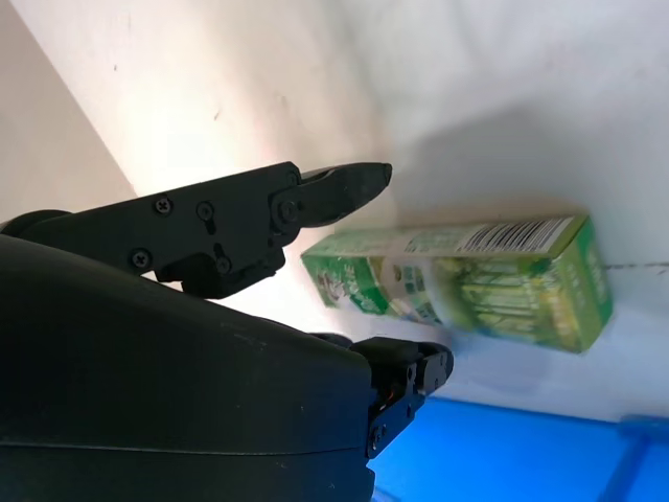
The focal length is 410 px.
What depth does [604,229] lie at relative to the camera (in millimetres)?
126

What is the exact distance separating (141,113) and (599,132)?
381mm

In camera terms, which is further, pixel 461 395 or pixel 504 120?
pixel 461 395

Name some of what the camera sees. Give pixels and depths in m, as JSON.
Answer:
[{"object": "green carton", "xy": [470, 287], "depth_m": 0.132}]

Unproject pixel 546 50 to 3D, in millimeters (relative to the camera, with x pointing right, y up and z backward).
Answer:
(56, 56, -113)

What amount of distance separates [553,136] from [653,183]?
0.029 m

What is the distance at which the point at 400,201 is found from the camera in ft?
0.610

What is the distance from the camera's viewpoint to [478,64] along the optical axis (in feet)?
0.421

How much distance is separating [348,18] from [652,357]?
0.163 m

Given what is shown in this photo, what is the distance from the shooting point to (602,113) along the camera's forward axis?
0.111 metres

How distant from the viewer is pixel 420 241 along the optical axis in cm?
16.3

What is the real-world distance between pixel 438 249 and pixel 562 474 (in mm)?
101

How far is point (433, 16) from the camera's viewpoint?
0.131 metres

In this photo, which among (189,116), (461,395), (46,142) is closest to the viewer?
(461,395)

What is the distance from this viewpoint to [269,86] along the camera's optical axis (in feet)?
0.700

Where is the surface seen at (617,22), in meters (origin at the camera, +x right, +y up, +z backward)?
(0.067, 0.056, -0.099)

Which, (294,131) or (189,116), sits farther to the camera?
(189,116)

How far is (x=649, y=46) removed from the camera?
9.7 cm
